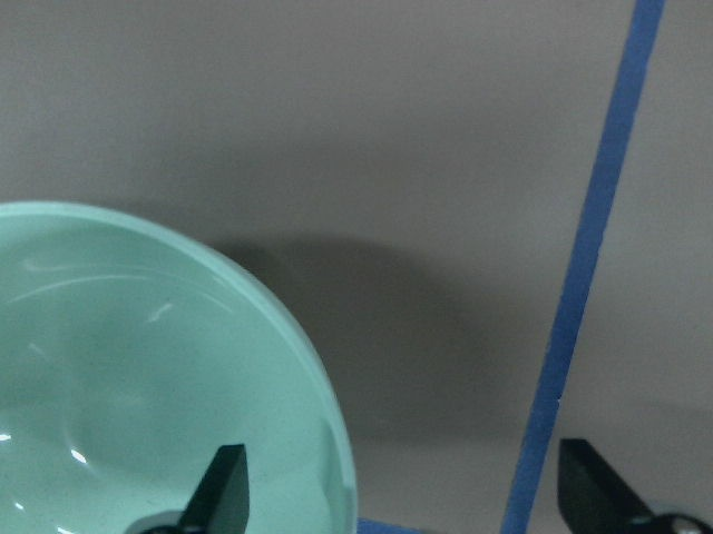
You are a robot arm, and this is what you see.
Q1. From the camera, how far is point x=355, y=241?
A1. 18.9 cm.

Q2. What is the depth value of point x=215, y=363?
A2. 18.9 cm.

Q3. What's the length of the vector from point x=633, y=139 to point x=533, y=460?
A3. 12.3 cm.

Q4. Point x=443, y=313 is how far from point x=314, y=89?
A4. 9.3 cm.

